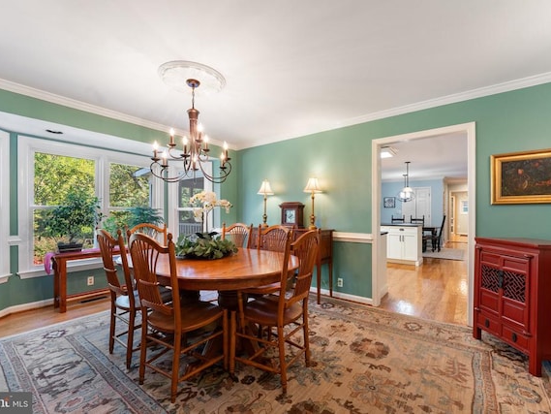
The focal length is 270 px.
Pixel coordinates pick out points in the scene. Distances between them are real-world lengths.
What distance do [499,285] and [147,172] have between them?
4727mm

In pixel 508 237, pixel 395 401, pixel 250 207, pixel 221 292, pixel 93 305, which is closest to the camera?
pixel 395 401

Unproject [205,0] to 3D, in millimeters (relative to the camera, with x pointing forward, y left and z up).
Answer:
(1558, 406, 1203)

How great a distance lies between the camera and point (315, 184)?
12.1ft

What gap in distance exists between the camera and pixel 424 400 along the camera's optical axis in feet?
5.45

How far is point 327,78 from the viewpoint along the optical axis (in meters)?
2.47

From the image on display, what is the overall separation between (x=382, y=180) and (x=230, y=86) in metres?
8.44

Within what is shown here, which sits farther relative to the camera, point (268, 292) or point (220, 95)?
point (220, 95)

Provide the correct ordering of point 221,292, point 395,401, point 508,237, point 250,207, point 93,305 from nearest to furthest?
point 395,401, point 221,292, point 508,237, point 93,305, point 250,207

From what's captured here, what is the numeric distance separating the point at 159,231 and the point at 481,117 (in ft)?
12.1

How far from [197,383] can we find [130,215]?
308cm

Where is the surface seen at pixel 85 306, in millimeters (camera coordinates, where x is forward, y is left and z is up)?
(3283, 2335, -1229)

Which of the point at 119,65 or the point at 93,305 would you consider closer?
the point at 119,65

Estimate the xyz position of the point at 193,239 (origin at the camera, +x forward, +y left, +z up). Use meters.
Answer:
(2.49, 0.77, -0.31)

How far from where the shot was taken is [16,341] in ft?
7.81

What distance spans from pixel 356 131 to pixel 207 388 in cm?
319

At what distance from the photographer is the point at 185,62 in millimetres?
2175

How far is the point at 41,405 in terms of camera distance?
1613mm

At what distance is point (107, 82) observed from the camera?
8.28ft

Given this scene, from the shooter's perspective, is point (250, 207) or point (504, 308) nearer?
point (504, 308)

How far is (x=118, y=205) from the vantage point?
4.07 m

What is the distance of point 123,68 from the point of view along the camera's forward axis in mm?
2272

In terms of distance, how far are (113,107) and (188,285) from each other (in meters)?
2.56
